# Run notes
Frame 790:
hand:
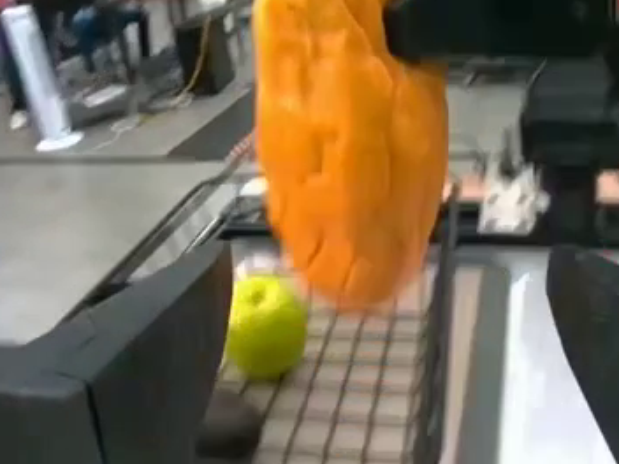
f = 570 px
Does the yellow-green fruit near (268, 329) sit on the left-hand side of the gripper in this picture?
yes
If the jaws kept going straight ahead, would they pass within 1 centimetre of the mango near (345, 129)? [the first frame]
no
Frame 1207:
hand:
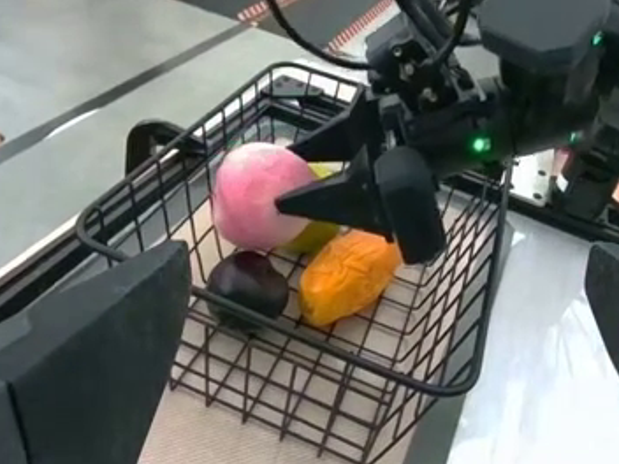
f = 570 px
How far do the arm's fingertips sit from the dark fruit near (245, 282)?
29.3 centimetres
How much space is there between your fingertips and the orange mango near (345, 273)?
31.3 centimetres
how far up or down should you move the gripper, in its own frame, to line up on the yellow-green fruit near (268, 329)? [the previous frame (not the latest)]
19.6 centimetres down
